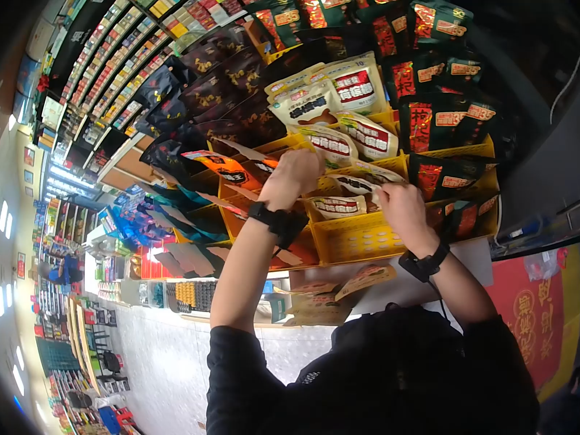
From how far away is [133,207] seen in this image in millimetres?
722

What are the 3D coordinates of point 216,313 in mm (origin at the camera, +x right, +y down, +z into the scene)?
(-111, 142, 299)

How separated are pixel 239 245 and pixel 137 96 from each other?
0.74 metres

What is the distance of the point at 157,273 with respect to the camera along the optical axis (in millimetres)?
879

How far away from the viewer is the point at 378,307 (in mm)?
579

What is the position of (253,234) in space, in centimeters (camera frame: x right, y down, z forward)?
(-5.2, 2.4, 31.6)

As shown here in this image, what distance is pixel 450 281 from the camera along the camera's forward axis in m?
0.28

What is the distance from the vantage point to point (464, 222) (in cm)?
40.7

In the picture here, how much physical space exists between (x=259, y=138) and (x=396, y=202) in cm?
40.3

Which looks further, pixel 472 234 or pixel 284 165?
pixel 472 234

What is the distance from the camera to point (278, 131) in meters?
0.59

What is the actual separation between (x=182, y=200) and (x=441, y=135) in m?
0.74

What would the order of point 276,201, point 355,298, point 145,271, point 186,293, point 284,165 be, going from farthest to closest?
point 145,271 > point 186,293 > point 355,298 > point 284,165 > point 276,201

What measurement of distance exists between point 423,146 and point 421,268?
0.916ft

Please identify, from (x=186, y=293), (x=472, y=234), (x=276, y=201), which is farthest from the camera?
(x=186, y=293)

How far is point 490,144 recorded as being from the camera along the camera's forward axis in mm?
361

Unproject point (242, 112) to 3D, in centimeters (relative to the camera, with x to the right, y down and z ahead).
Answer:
(-11.9, -25.2, 48.7)

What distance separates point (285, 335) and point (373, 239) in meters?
1.23

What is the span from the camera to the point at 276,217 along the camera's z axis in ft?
1.09

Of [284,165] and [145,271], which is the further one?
[145,271]

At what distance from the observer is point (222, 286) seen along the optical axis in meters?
0.31

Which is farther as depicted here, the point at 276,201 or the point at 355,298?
the point at 355,298

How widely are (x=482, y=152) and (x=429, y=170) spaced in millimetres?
199
